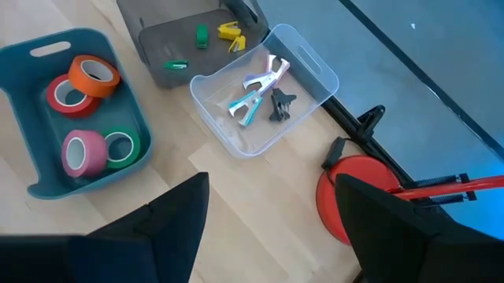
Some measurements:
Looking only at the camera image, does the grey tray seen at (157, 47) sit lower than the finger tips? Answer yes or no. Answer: no
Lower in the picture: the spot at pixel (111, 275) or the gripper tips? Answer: the spot at pixel (111, 275)
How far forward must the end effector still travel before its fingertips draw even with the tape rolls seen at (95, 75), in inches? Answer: 11.3 in
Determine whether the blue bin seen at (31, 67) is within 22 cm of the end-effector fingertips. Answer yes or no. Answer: no
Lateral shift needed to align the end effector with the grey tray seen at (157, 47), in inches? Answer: 6.7 in to the left
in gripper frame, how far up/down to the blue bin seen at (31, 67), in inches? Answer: 1.1 in up
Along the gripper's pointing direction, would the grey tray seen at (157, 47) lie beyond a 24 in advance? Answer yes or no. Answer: no
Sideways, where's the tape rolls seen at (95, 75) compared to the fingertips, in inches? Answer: 9.4 in to the left
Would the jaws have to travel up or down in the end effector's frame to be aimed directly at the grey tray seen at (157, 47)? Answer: up
